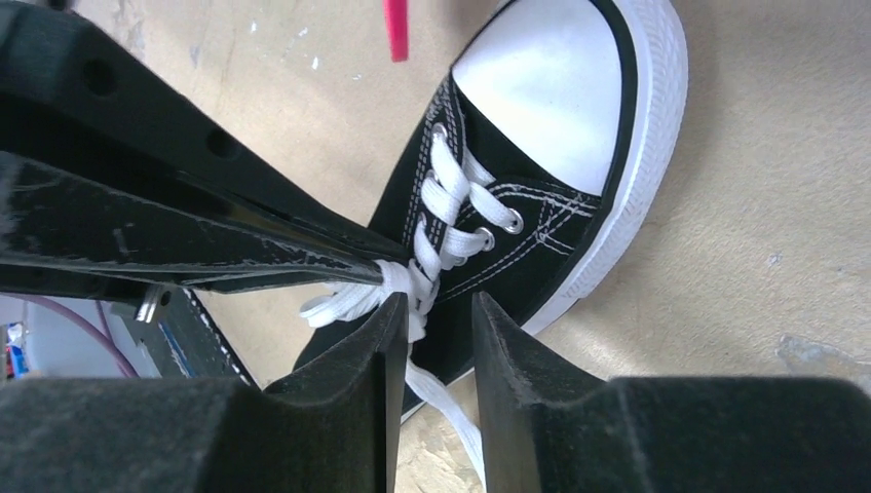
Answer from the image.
Measured sideways from the fingers, the position of the black white shoe at (518,197) is 2.7 cm right.
The approach-axis offset between the TCP and the black white shoe at (518,197) is 2.8 cm.
